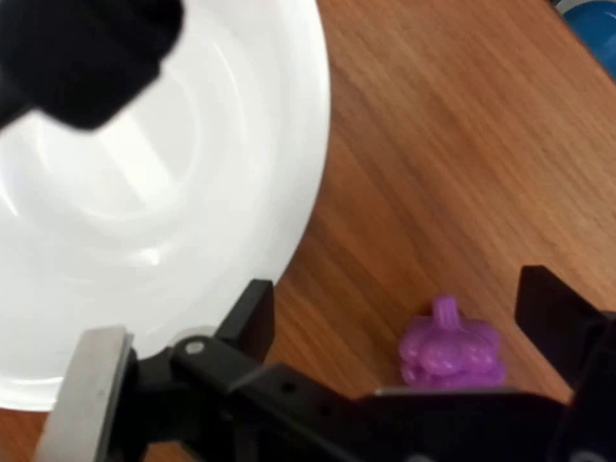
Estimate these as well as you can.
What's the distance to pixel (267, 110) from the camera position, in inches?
7.5

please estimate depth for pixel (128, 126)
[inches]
9.0

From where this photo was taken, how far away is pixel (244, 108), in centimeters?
21.4

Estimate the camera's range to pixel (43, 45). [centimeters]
8.6

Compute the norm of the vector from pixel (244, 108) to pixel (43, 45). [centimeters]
13.1

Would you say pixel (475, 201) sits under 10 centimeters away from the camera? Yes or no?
No

